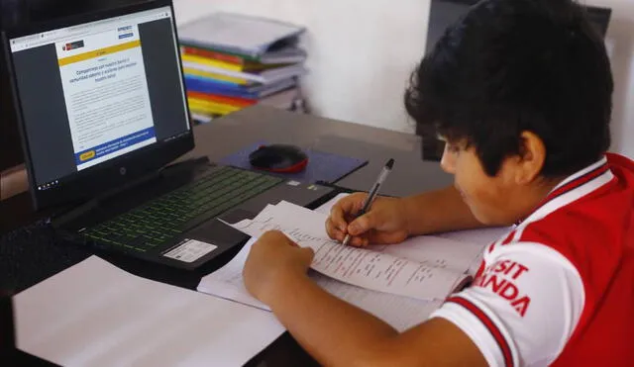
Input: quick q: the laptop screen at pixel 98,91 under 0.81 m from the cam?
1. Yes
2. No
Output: 2
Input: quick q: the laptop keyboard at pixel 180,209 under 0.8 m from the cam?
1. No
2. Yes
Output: 1
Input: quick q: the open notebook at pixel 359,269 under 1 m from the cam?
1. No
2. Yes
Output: 1
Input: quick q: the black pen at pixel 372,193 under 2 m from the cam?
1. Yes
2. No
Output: 1
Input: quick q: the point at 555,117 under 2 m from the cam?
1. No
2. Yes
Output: 2
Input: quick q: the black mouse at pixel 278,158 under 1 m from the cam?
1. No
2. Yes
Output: 1
